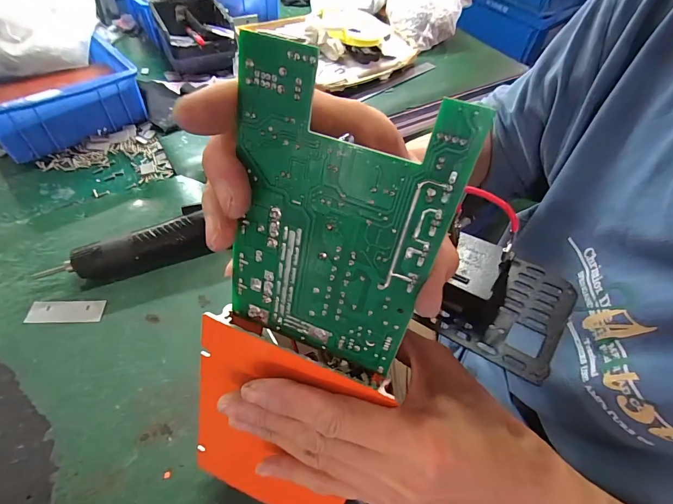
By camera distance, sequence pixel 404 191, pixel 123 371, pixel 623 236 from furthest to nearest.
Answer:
1. pixel 123 371
2. pixel 623 236
3. pixel 404 191

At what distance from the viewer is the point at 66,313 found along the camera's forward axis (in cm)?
35.2

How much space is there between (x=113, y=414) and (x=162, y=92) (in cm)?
49.3

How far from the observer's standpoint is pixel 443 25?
752mm

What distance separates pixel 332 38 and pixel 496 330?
639 millimetres

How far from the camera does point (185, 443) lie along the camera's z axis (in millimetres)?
295

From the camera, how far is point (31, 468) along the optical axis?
0.273 meters

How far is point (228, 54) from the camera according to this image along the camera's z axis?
2.072ft

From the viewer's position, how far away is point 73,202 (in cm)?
43.9

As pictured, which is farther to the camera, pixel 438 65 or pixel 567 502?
pixel 438 65

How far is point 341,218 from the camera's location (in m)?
0.141

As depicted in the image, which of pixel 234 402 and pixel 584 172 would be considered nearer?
pixel 234 402

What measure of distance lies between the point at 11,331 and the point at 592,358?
1.651 feet

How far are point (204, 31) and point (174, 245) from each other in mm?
420

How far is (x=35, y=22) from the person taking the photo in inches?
21.09

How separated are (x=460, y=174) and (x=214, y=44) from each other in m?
0.641

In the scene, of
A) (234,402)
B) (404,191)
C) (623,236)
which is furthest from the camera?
(623,236)

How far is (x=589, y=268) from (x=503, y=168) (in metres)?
0.132

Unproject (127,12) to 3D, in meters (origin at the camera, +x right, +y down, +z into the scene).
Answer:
(-0.437, -0.500, 0.728)

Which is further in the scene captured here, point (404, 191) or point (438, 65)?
point (438, 65)

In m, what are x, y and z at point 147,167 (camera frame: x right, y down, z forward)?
(-0.264, -0.119, 0.489)

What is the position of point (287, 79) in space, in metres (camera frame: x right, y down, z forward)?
(-0.017, -0.060, 0.122)

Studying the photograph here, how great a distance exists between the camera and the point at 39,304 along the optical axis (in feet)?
1.156
